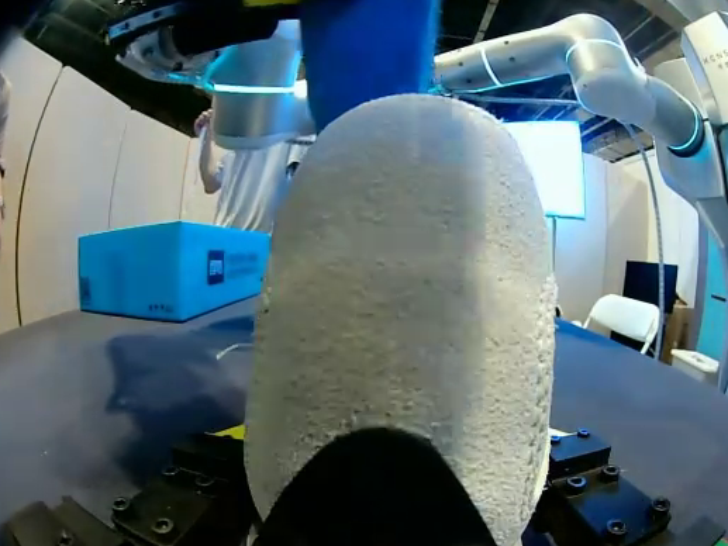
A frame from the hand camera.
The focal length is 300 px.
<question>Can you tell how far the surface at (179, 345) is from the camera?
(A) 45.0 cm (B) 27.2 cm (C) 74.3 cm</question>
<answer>B</answer>
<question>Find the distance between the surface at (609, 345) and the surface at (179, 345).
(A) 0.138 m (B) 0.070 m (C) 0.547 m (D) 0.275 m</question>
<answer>C</answer>
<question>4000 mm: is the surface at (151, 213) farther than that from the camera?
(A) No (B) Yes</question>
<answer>A</answer>
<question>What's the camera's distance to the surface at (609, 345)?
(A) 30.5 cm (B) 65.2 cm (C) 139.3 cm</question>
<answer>A</answer>
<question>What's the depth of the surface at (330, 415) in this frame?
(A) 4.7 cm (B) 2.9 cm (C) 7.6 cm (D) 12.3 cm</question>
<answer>A</answer>
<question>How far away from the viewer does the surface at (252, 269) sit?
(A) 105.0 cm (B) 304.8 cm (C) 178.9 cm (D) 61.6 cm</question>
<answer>D</answer>
